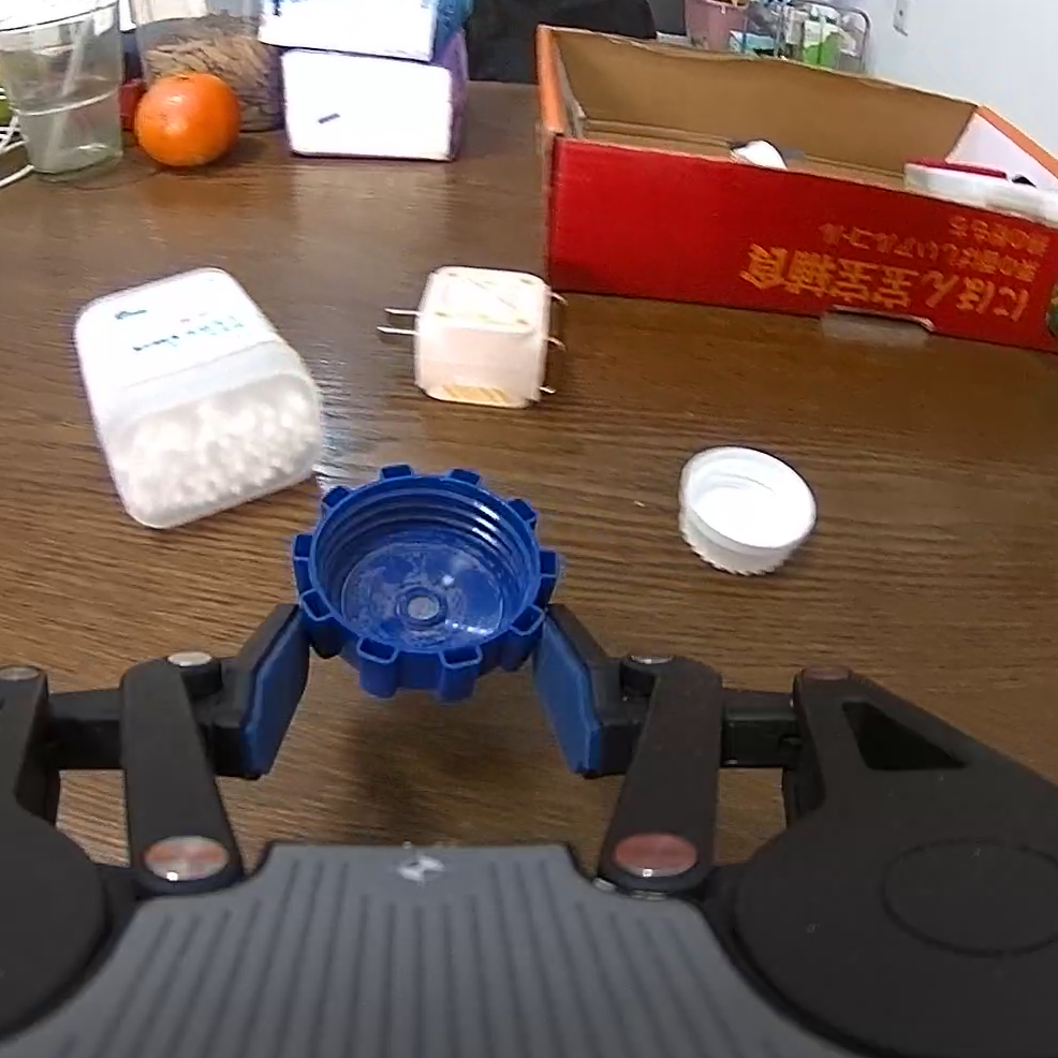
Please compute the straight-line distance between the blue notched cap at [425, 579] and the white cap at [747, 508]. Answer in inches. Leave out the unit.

4.4

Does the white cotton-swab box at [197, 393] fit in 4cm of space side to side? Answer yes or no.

no

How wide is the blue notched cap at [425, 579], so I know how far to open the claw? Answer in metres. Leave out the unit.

0.051

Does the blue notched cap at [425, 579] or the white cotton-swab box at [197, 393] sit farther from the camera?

white cotton-swab box

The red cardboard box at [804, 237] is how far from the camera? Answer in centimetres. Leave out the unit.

30.6

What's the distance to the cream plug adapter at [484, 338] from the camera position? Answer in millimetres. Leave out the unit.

266

